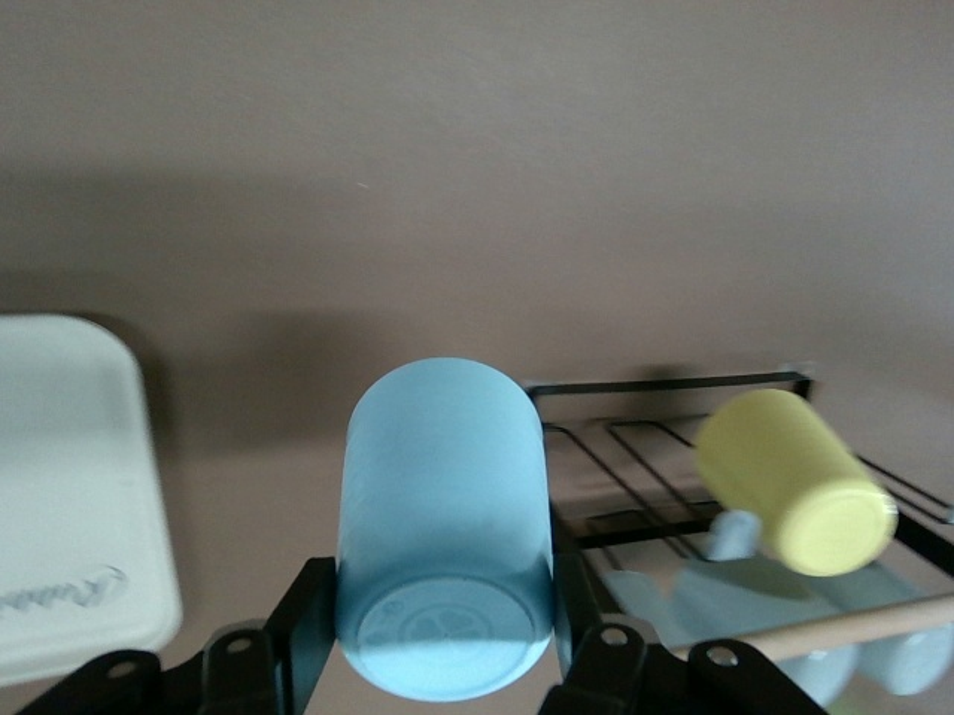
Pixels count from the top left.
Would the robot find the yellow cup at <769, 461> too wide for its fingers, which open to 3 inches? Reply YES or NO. NO.
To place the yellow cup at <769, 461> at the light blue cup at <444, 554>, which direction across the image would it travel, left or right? Left.
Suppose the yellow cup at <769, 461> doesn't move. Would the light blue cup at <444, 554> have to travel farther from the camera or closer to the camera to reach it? Farther.
